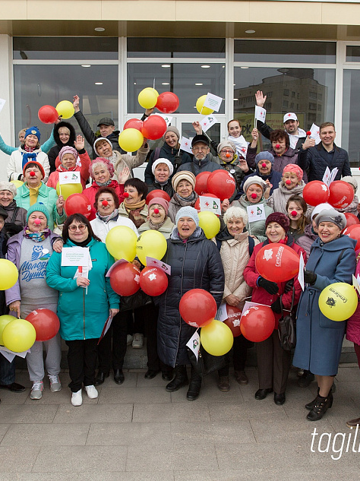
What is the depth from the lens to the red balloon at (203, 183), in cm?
539.1
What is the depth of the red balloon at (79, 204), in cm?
490.2
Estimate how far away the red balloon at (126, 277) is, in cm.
447.7
